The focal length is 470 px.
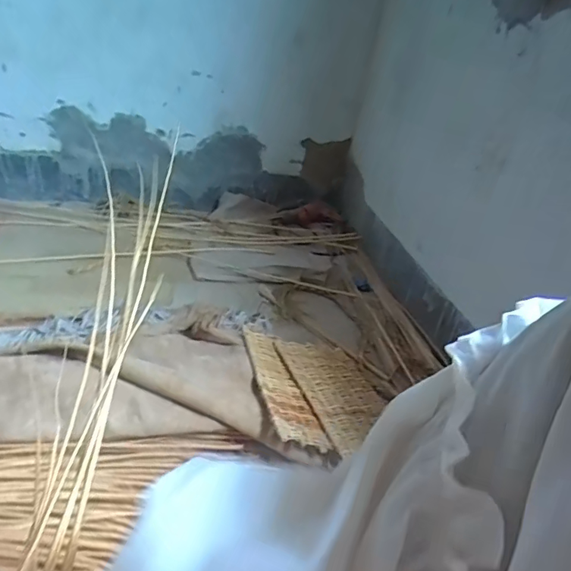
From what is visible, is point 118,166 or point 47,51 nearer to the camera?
point 47,51

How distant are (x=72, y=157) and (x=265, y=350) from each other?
140.0 cm

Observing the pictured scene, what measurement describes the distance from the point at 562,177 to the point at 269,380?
77.6cm

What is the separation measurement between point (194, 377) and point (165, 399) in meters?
0.098

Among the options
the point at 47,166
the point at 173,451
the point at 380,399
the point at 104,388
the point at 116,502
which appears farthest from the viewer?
the point at 47,166

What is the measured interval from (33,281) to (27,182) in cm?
68.4

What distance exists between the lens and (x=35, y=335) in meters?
1.180

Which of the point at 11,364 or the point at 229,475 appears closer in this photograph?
the point at 229,475

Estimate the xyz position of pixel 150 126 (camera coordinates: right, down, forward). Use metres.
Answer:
(-0.579, -0.684, 2.034)

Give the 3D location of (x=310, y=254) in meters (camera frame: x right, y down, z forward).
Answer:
(0.105, -0.130, 1.966)

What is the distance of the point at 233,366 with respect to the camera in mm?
1088

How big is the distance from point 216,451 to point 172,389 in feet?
0.522

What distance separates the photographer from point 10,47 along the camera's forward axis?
177.1cm

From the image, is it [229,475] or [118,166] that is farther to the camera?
[118,166]

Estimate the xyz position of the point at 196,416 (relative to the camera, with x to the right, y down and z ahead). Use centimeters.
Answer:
(-18.6, 27.3, 99.0)

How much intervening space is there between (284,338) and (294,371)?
19.1 centimetres

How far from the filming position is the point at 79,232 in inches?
73.79

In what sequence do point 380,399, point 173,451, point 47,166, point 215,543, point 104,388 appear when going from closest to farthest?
point 215,543 → point 104,388 → point 173,451 → point 380,399 → point 47,166

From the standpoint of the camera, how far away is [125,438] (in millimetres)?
953

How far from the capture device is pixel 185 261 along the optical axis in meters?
1.766

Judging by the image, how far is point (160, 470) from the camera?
37.17 inches

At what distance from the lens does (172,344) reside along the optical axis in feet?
4.020

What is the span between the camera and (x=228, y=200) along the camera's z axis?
2.206 metres
